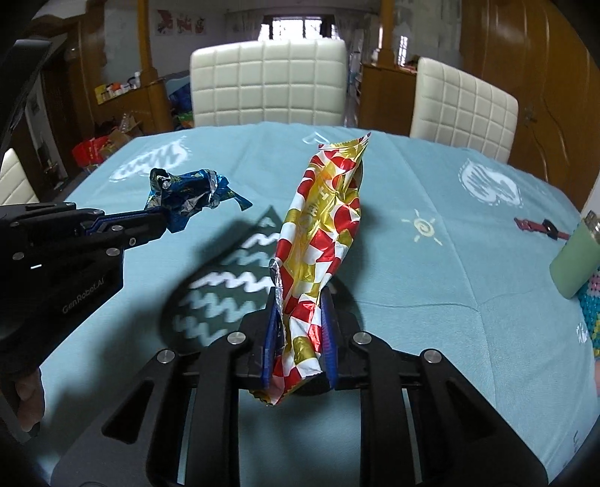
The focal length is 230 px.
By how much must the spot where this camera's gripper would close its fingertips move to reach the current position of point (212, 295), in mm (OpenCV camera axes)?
(-66, 5, 32)

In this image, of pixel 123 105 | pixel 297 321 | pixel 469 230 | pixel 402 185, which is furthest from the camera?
pixel 123 105

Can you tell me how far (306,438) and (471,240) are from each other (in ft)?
0.79

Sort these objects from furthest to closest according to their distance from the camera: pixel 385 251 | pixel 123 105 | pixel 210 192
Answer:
pixel 123 105 → pixel 385 251 → pixel 210 192

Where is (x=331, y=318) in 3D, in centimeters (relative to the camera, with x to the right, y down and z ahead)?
(1.3, 3.2, 9.0)

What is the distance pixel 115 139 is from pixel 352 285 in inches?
95.73

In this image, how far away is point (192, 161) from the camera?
314 mm

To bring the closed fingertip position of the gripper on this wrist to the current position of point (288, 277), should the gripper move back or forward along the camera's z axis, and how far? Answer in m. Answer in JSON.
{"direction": "back", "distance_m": 0.022}

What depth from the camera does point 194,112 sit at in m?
0.50

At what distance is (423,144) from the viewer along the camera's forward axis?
1.255ft

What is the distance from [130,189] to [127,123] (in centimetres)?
210.5

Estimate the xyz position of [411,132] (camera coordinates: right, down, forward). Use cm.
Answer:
(30.7, -29.6, 52.9)

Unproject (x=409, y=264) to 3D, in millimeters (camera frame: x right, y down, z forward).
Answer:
(95, 21, 183)

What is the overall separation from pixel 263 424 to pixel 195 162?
0.34 metres

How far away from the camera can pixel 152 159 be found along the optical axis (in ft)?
1.10

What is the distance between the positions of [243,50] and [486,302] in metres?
0.65

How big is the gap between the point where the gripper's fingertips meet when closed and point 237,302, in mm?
55

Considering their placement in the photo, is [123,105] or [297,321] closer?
[297,321]

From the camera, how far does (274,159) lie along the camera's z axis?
1.006 ft

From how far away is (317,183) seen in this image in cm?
14.7

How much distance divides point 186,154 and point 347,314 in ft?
1.18

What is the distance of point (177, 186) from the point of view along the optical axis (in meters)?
0.13

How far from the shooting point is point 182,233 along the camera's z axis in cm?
20.6

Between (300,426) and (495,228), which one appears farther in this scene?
(495,228)

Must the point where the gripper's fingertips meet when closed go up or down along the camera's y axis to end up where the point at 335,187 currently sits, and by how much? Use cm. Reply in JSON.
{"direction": "up", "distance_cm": 7.1}

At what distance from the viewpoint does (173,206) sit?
12.9cm
